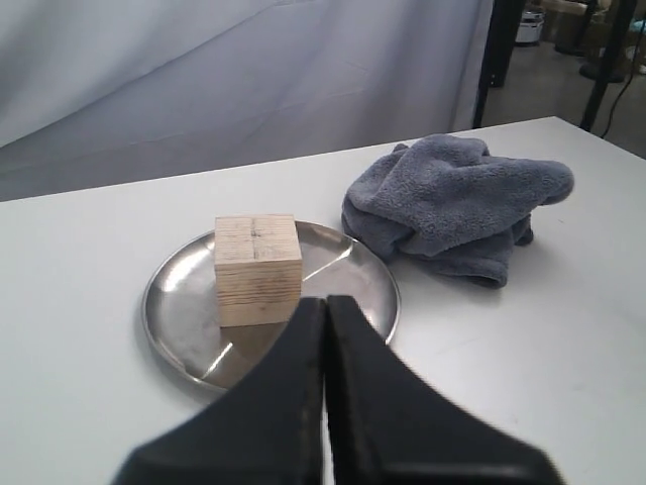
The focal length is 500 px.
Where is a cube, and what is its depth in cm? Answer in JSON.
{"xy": [257, 267], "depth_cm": 45.9}
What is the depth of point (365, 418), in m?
0.07
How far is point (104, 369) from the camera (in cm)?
44.8
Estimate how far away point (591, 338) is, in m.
0.51
